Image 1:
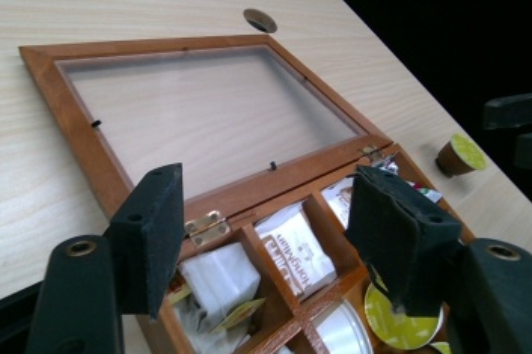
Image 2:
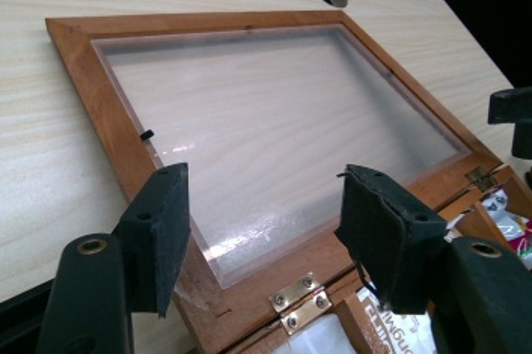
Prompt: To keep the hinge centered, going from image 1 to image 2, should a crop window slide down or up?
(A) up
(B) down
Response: B

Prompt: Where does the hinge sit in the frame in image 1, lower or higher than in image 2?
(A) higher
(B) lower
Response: A

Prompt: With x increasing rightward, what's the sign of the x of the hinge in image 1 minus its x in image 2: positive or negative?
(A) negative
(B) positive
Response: A

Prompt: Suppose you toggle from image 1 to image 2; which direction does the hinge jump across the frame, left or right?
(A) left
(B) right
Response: B

